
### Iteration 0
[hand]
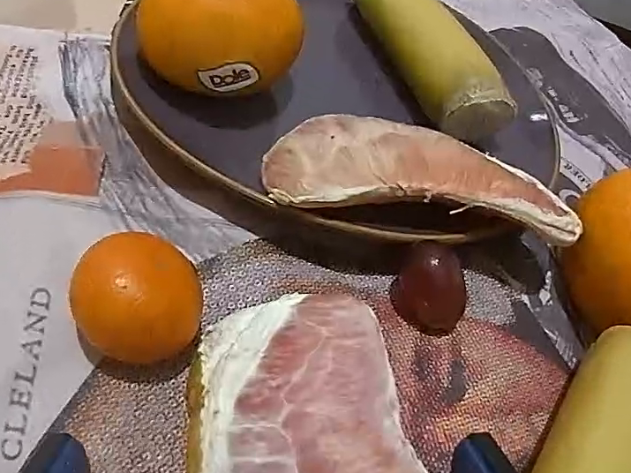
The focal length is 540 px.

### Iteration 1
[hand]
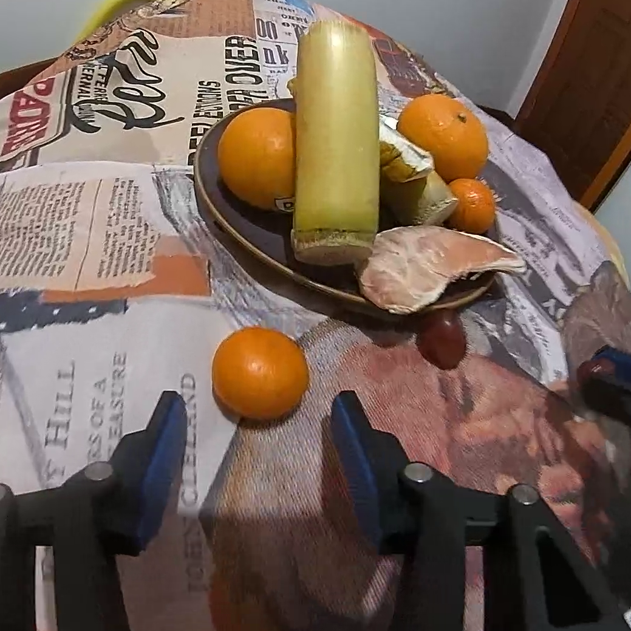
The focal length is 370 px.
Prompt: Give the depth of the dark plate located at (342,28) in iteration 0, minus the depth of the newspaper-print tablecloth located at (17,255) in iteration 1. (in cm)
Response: 8.5

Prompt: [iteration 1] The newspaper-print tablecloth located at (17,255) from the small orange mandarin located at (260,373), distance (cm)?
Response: 13.7

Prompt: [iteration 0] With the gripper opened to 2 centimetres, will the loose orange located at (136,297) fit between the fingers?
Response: no

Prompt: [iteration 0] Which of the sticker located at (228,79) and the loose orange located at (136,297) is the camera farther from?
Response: sticker

